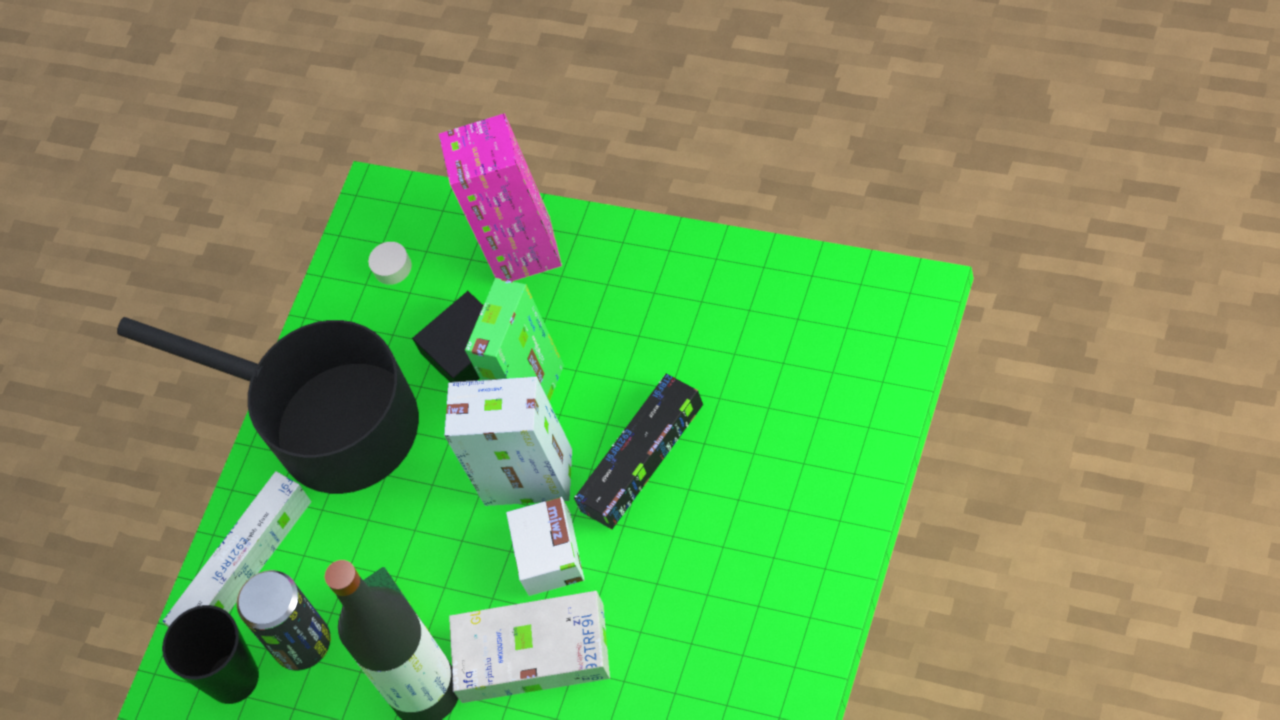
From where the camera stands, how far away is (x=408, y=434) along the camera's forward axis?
283.1cm

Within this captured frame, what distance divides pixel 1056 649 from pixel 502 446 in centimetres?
118.3

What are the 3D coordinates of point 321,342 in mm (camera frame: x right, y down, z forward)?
(-355, -20, 2869)

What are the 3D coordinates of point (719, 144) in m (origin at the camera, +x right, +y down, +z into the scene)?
(0.126, -0.341, 4.078)

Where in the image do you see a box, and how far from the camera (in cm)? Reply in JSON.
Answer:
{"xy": [545, 546], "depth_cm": 270.7}

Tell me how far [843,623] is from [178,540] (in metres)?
1.57

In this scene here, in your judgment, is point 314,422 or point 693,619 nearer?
point 693,619

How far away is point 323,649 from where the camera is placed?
2732 mm

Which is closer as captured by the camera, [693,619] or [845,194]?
[693,619]

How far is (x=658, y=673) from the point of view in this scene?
2658mm

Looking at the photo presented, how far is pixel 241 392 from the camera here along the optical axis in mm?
4032

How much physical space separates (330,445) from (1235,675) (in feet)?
4.43

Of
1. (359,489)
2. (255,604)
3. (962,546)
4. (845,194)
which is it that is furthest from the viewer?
(845,194)

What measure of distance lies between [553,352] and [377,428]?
0.21 m

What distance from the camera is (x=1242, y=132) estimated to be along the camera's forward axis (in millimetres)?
3896

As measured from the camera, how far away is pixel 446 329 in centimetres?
286.8

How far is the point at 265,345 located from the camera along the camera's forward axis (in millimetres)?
4065

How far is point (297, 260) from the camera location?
13.559ft
